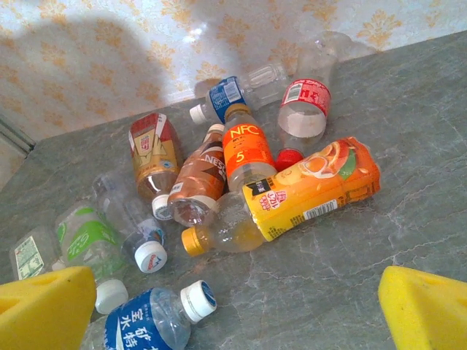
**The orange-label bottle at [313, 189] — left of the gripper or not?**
Nope.

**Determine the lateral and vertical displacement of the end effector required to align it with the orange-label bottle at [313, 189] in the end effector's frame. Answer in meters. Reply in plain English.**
It's 0.071 metres right and 0.058 metres down.

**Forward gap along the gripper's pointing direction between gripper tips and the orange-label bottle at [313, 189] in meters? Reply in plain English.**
It's 0.163 metres.

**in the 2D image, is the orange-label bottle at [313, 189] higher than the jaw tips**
Yep.

